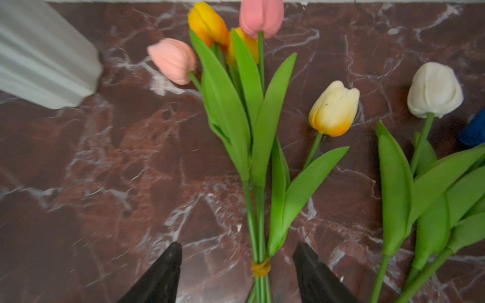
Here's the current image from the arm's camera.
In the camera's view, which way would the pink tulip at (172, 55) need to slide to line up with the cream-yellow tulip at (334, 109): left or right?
Right
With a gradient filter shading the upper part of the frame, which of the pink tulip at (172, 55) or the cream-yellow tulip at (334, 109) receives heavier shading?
The pink tulip
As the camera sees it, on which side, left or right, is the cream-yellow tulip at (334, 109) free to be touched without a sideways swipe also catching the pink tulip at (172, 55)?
Right
